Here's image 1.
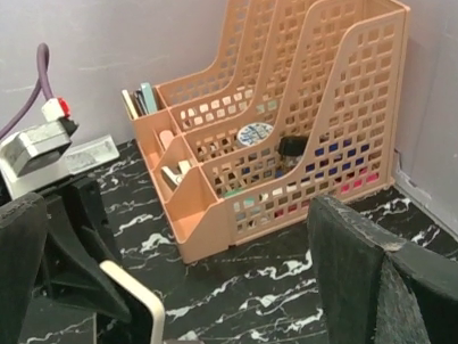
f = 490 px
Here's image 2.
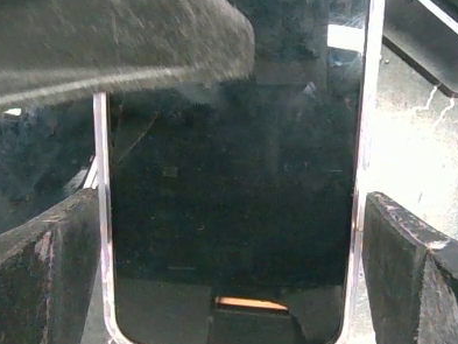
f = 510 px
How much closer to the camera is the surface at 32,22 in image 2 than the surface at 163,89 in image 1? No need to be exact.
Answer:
0.76 m
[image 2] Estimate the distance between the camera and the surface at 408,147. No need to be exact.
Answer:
0.28 m
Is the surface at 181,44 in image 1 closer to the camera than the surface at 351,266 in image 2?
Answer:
No
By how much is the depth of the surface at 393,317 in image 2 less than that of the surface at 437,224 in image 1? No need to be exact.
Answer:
0.56 m
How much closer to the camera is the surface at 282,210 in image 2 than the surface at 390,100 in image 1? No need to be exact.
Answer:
0.49 m
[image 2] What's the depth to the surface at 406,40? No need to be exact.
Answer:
0.27 m
